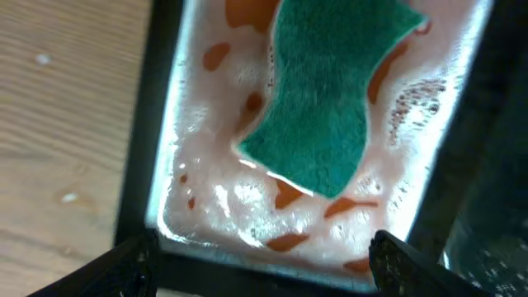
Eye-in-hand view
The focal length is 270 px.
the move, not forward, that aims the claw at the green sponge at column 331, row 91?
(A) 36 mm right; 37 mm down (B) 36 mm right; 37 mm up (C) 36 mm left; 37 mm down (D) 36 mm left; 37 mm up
B
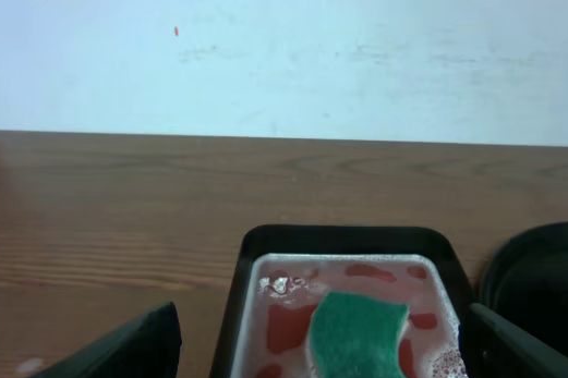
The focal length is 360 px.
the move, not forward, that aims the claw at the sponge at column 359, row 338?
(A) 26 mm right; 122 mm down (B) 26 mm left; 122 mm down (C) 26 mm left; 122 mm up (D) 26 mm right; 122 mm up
A
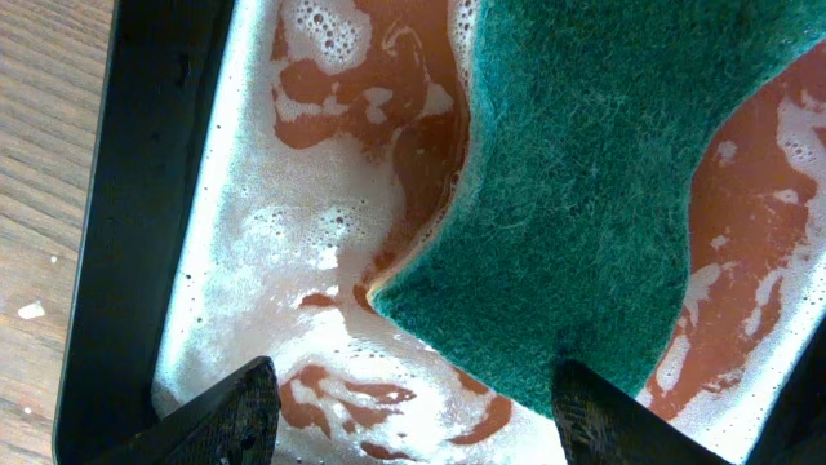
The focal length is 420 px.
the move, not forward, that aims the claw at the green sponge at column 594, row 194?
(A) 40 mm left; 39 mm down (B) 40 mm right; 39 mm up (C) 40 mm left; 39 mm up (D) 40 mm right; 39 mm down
B
